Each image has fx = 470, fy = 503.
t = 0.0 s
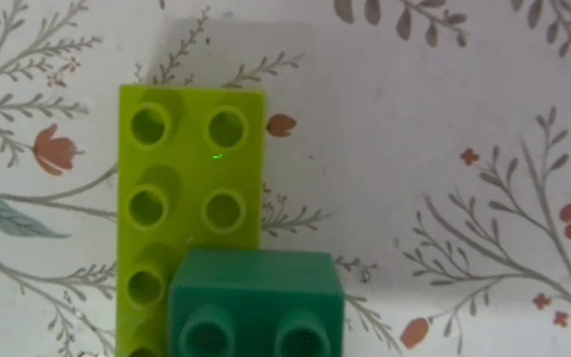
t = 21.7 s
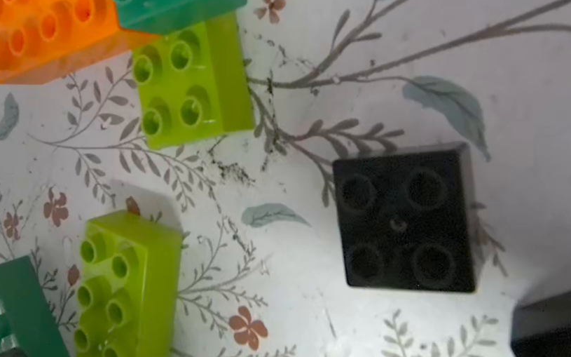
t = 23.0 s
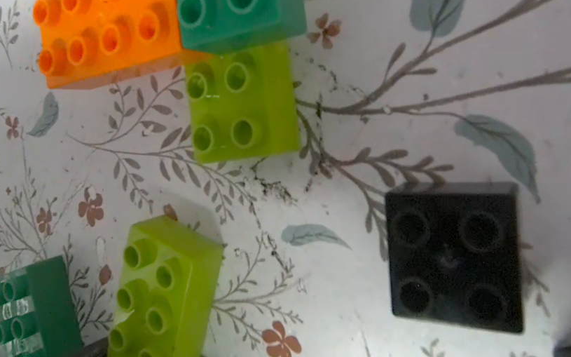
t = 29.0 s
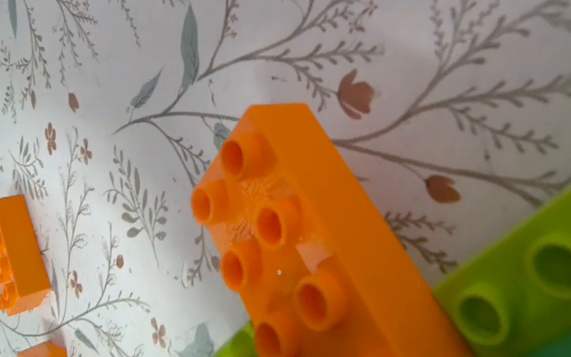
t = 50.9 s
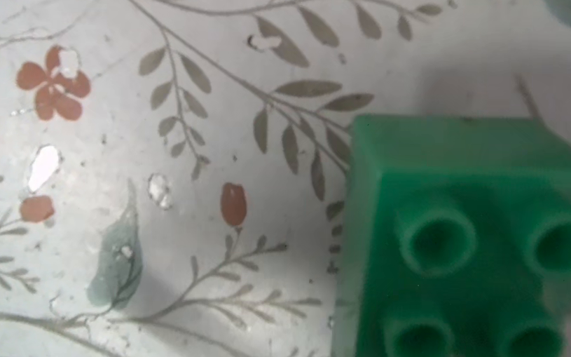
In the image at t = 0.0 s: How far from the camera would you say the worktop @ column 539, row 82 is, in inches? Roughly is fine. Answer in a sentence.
The distance from the camera to the worktop @ column 539, row 82 is 5 inches.
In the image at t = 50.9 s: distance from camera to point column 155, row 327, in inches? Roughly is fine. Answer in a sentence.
The distance between the camera and point column 155, row 327 comes out to 5 inches.
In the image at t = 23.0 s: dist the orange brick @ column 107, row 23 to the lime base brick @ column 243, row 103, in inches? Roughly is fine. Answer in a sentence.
Between the orange brick @ column 107, row 23 and the lime base brick @ column 243, row 103, the distance is 2 inches.
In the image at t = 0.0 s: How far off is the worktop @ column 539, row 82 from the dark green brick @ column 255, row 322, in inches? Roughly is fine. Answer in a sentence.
The distance from the dark green brick @ column 255, row 322 to the worktop @ column 539, row 82 is 4 inches.
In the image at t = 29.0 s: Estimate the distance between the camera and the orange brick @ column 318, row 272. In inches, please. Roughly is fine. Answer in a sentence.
The distance between the camera and the orange brick @ column 318, row 272 comes out to 4 inches.
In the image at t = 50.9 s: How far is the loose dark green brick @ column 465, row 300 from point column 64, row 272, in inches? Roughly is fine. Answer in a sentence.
The actual distance between the loose dark green brick @ column 465, row 300 and point column 64, row 272 is close to 4 inches.
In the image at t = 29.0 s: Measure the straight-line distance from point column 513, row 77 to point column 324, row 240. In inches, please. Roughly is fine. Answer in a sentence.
The distance from point column 513, row 77 to point column 324, row 240 is 2 inches.
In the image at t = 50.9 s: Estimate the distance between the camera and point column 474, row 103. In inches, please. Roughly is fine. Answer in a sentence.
The distance from the camera to point column 474, row 103 is 4 inches.
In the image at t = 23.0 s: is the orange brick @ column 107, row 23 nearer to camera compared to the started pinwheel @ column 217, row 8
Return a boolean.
False
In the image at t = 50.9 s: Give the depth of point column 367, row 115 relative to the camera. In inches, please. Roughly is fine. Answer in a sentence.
Seen from the camera, point column 367, row 115 lies at a depth of 4 inches.
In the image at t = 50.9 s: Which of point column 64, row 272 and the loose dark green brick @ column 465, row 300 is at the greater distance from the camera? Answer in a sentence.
Of point column 64, row 272 and the loose dark green brick @ column 465, row 300, the more remote from the camera is point column 64, row 272.
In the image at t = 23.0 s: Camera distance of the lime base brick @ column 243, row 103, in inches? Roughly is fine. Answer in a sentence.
The camera is separated from the lime base brick @ column 243, row 103 by 6 inches.
